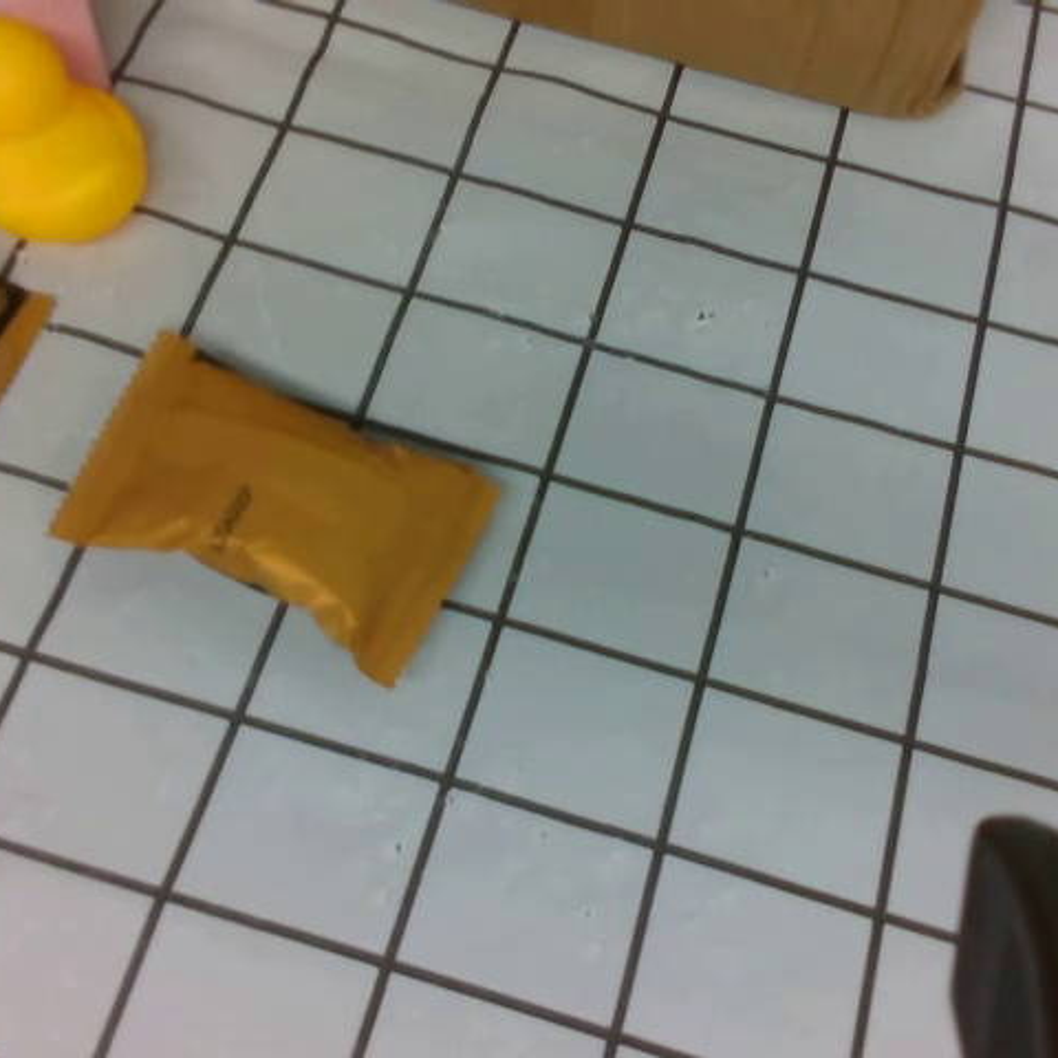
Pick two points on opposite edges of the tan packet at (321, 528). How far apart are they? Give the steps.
Actual span ≈ 8.7 cm
Opposite edges: (104, 430), (448, 586)
Span in the image = sqrt((448 - 104)^2 + (586 - 430)^2) = 378 px
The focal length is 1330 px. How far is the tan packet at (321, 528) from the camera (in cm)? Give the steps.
Depth = focal length * actual span / span in the image = 1330 * 8.7 / 378 = 30.6 cm
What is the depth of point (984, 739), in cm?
30.6
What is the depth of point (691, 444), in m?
0.333
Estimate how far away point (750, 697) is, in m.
0.306
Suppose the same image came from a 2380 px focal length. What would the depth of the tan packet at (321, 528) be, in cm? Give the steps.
Depth = focal length * actual span / span in the image = 2380 * 8.7 / 378 = 54.8 cm
